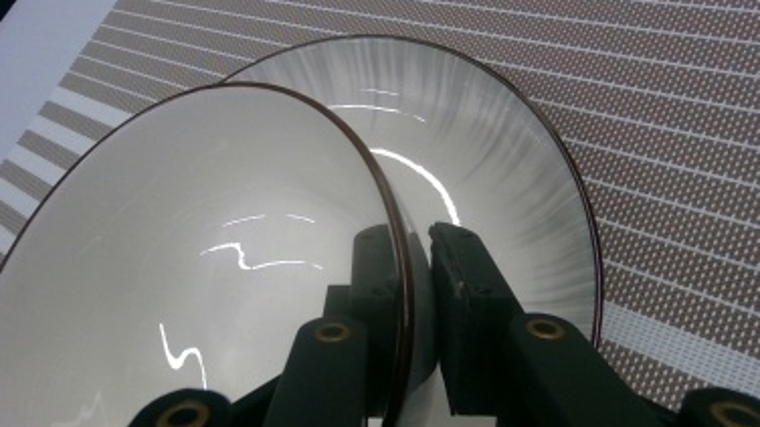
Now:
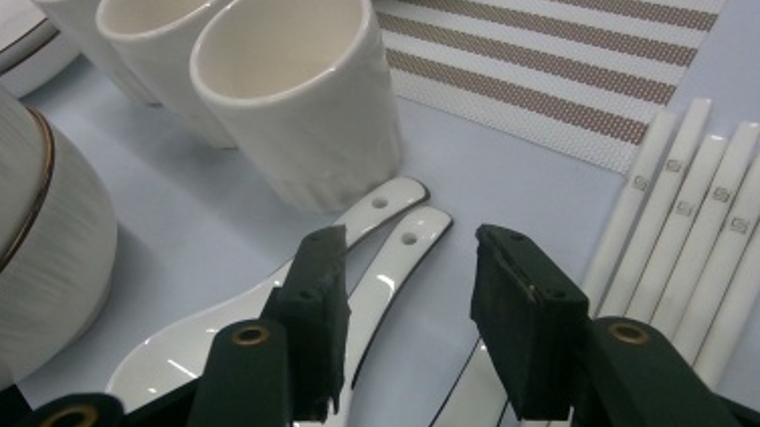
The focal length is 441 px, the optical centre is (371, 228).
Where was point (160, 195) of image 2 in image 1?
out of view
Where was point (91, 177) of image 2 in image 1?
out of view
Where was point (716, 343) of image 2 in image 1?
out of view
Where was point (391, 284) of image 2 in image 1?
out of view
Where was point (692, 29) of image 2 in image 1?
out of view
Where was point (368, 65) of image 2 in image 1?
out of view
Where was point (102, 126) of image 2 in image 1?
out of view
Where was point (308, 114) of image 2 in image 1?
out of view
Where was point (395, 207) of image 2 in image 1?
out of view
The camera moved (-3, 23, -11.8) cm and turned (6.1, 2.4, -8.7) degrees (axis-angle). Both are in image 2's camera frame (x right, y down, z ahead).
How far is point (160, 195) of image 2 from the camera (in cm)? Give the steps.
Match in image 1: out of view, so can't triangulate
Depth ≈ 21.4 cm
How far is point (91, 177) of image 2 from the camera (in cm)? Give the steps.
Match in image 1: out of view, so can't triangulate
Depth ≈ 16.4 cm
